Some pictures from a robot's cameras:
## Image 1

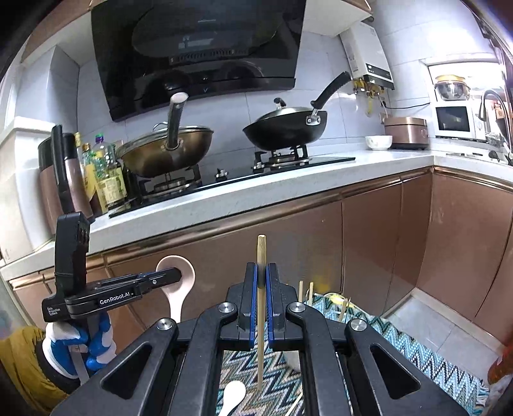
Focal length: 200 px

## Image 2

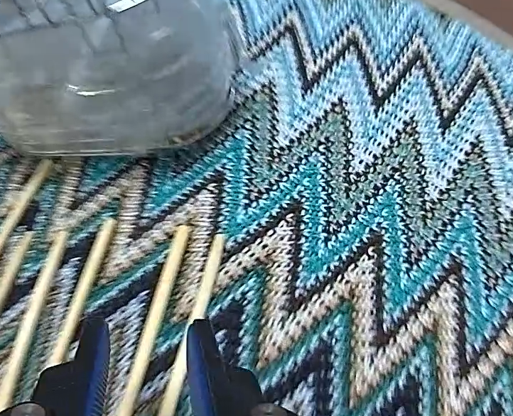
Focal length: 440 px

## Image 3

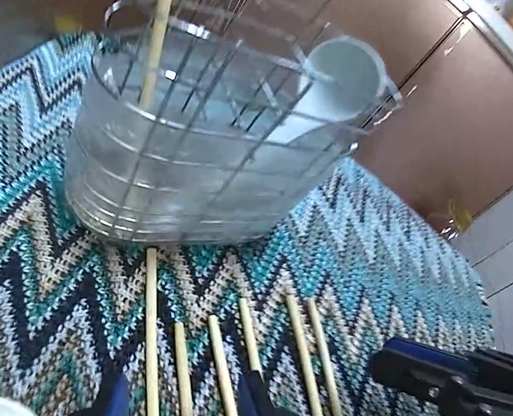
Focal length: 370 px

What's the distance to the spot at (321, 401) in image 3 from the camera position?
20.4 cm.
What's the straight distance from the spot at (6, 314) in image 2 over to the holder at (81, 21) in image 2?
14.2 cm.
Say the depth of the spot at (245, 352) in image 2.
16.9 cm.
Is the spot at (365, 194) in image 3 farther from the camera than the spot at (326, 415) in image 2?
Yes.
